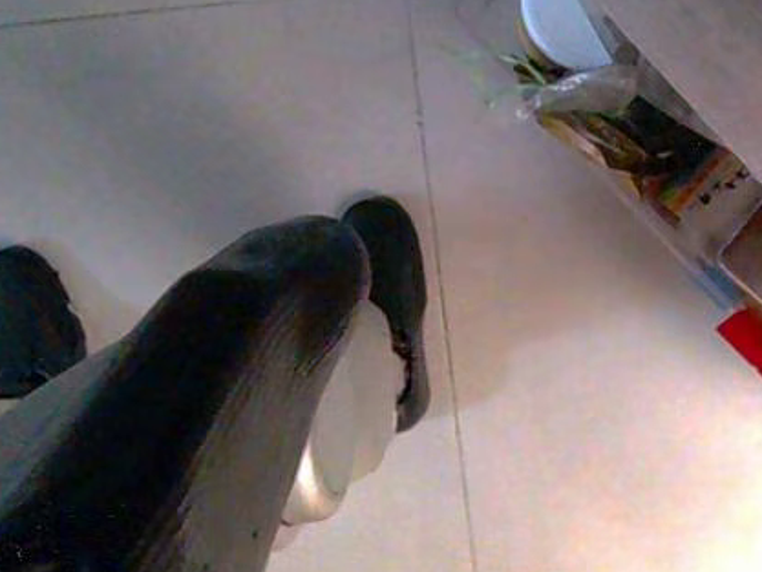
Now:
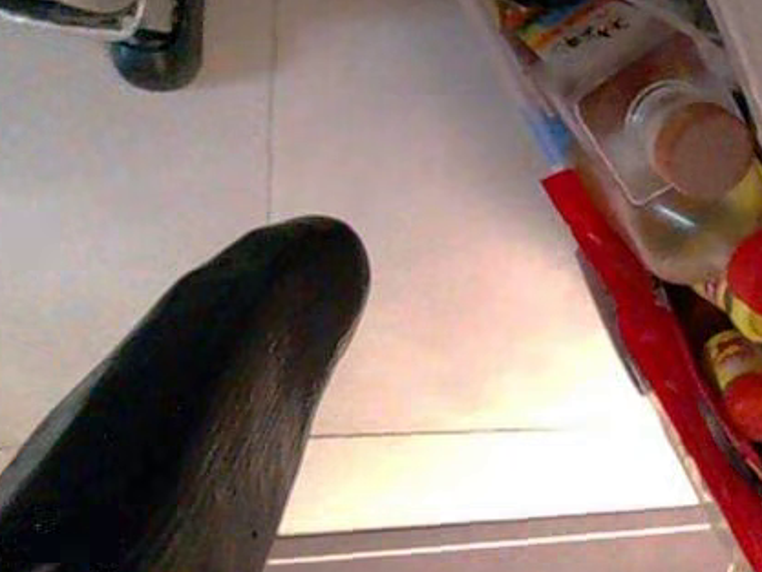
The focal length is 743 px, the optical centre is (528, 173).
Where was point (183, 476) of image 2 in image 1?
on the gripper
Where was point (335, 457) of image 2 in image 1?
out of view
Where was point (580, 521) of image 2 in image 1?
out of view
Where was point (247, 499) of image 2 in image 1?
on the gripper
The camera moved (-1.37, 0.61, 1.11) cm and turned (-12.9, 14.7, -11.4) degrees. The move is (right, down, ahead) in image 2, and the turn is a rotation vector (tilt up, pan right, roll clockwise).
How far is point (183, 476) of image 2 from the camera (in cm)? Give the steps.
Match in image 1: it moves with the camera, so can't triangulate
Estimated depth: about 6.0 cm
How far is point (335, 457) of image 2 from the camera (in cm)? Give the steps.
Match in image 1: out of view, so can't triangulate
Estimated depth: about 75.1 cm
